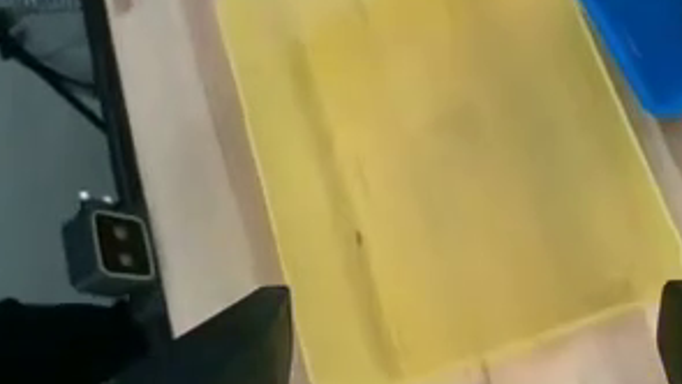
pixel (72,68) camera distance - 1411 millimeters
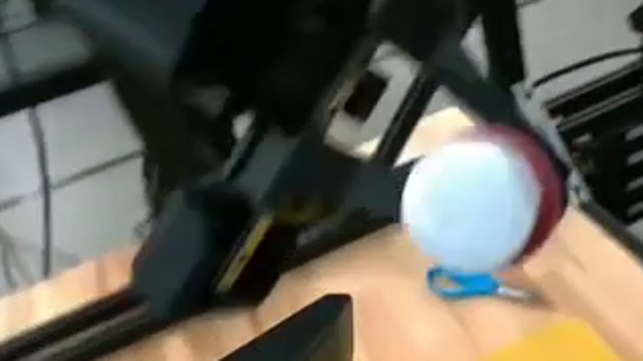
pixel (76,211) camera distance - 2697 millimeters
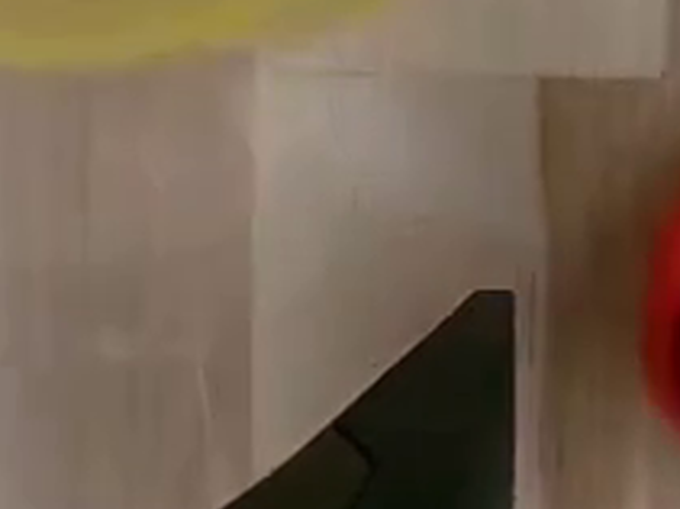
pixel (227,37) camera distance - 117 millimeters
